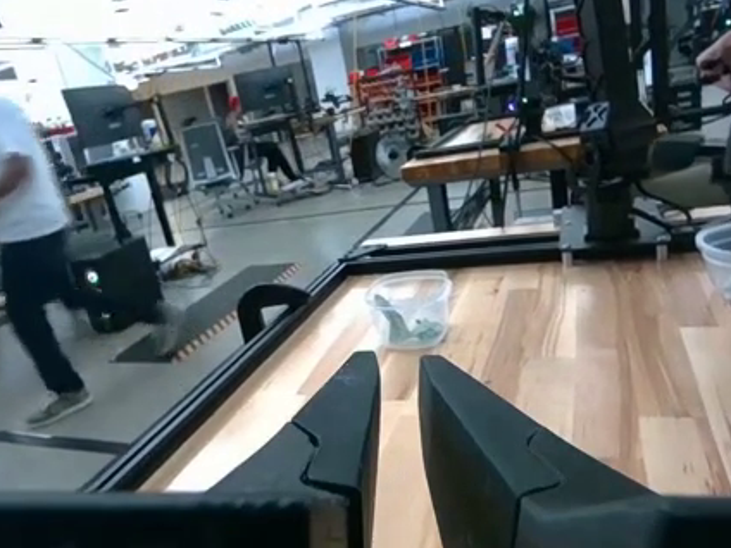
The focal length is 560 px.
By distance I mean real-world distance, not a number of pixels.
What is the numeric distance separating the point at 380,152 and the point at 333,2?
5.074 ft

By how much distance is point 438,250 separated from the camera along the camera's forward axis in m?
0.841

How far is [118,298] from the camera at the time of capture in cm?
346.1

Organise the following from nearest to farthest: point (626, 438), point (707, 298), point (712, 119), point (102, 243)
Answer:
1. point (626, 438)
2. point (707, 298)
3. point (712, 119)
4. point (102, 243)

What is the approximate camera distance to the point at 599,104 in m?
0.669

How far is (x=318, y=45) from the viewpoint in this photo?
5.694m

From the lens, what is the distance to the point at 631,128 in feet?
2.112

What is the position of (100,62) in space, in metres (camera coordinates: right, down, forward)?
(-2.495, -1.988, 5.211)

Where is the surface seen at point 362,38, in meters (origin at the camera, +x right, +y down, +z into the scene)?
(-0.031, -2.374, 5.674)

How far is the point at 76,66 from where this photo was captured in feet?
16.769

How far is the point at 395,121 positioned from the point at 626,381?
5.328 meters

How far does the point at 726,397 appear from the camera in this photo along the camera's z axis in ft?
1.339

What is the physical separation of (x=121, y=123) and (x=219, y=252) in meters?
1.272

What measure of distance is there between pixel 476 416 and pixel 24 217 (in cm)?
269.3

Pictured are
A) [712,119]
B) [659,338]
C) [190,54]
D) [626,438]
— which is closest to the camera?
[626,438]

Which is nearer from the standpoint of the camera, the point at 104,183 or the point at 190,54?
the point at 104,183

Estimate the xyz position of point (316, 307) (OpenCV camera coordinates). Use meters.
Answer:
(-0.066, 0.045, 0.747)

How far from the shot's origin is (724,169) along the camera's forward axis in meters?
0.485

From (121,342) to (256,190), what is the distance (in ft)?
9.743

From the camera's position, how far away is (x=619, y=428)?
0.400 m

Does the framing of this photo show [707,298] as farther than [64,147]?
No

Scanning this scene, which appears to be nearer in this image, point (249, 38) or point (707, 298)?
point (707, 298)

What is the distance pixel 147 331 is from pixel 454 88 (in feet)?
11.673
